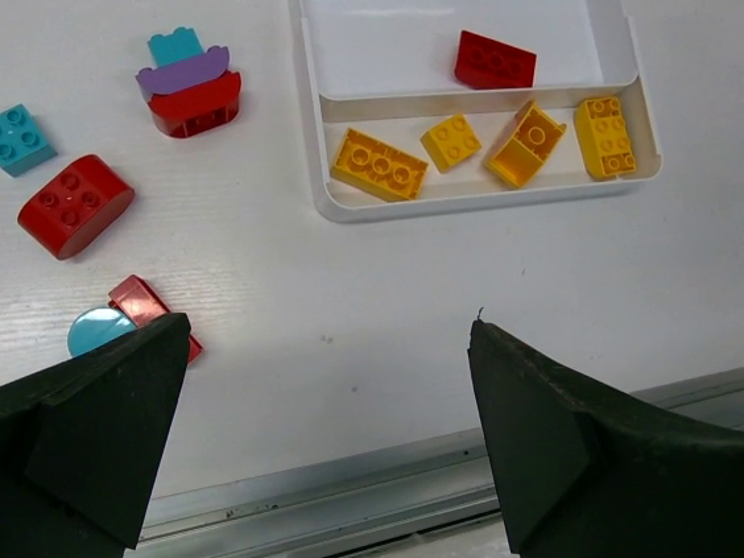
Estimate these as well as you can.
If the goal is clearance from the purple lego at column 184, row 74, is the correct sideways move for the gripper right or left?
right
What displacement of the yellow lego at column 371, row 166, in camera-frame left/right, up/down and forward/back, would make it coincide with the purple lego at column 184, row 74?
12.3 cm left, 5.4 cm up, 3.2 cm back
